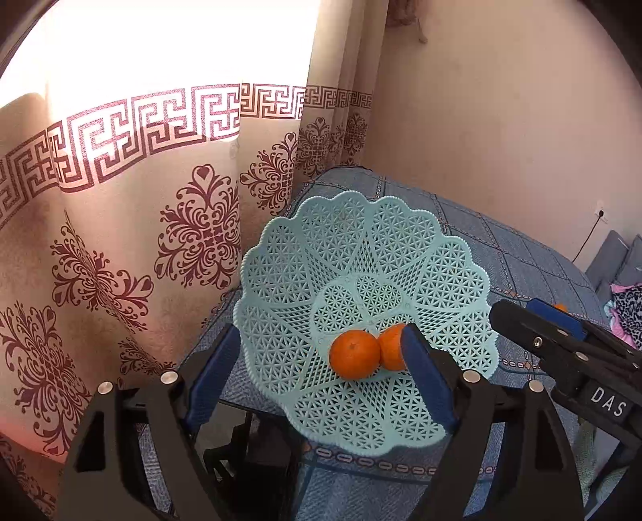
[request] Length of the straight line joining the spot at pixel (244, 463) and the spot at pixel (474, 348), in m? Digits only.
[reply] 0.190
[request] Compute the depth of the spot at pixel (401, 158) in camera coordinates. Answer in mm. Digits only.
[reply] 1032
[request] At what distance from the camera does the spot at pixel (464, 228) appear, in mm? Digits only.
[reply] 407
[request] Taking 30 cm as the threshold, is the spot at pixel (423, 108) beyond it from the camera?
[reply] yes
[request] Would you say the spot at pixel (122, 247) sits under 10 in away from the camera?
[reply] yes
